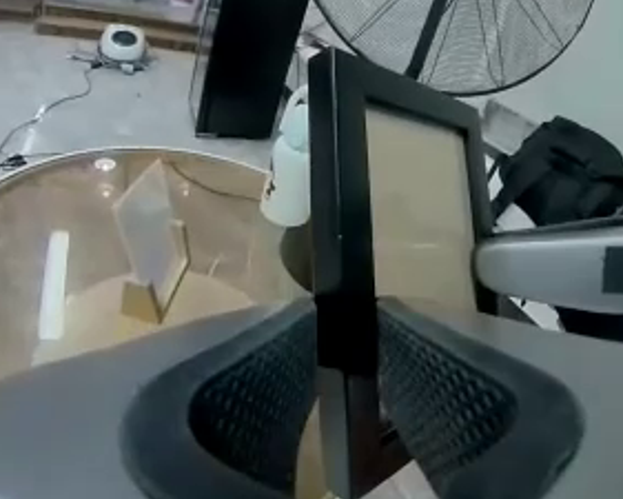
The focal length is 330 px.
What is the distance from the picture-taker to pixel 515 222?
1016 millimetres

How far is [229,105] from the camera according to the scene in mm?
1533

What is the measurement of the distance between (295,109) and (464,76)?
21.01 inches

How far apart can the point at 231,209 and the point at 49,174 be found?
0.33m

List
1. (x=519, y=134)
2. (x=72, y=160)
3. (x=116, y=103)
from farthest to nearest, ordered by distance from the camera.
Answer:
(x=116, y=103)
(x=519, y=134)
(x=72, y=160)

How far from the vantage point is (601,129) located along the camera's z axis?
0.91 metres

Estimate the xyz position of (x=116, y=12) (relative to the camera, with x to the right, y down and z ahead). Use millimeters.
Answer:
(-1903, -2017, 2369)

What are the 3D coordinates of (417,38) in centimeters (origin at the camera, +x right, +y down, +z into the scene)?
(27.6, -53.5, 71.8)

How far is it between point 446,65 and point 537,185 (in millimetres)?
511

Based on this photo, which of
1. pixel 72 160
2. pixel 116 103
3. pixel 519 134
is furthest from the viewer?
pixel 116 103

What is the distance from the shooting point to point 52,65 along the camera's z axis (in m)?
1.71

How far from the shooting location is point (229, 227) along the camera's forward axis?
685mm

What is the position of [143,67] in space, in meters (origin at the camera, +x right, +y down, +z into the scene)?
(-1.257, -1.212, 2.051)

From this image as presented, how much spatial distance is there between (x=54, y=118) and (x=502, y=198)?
1.98m

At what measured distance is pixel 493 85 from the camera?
68.5 cm

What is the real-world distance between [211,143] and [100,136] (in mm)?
532

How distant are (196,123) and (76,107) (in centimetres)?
66.7

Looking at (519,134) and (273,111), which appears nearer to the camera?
(519,134)

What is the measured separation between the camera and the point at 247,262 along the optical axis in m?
0.74

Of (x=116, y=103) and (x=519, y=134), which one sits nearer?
(x=519, y=134)

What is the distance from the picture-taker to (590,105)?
0.91m

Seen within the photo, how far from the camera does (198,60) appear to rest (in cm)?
162.4
